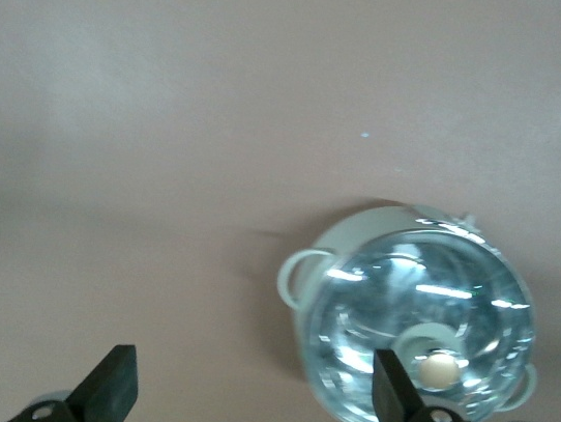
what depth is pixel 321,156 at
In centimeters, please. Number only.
52
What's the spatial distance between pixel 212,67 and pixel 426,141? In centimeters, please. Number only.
29
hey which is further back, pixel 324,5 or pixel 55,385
pixel 55,385
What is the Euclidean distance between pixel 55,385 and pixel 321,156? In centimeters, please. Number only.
50
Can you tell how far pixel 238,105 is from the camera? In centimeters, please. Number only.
51
